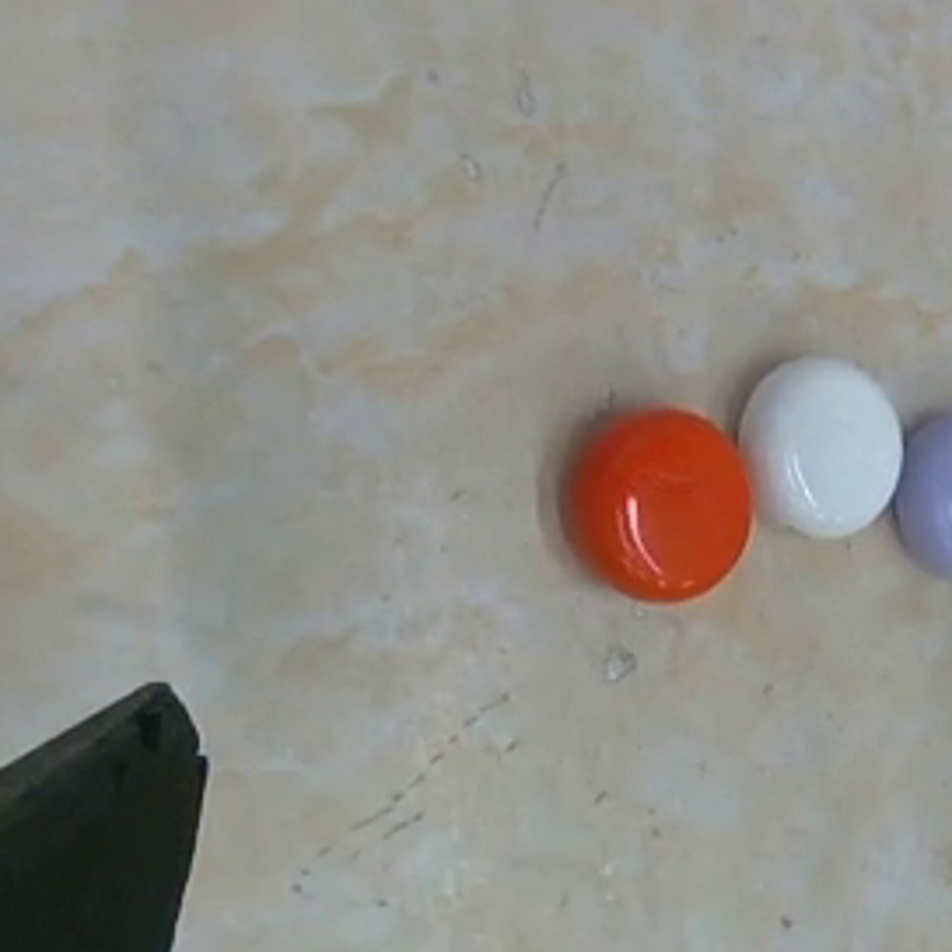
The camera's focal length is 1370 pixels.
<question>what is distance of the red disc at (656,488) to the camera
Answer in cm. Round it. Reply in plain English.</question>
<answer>The red disc at (656,488) sits 33cm from the camera.</answer>
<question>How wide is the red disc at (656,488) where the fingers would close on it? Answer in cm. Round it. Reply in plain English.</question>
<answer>A gripper closing on the red disc at (656,488) needs an opening of about 5cm.</answer>
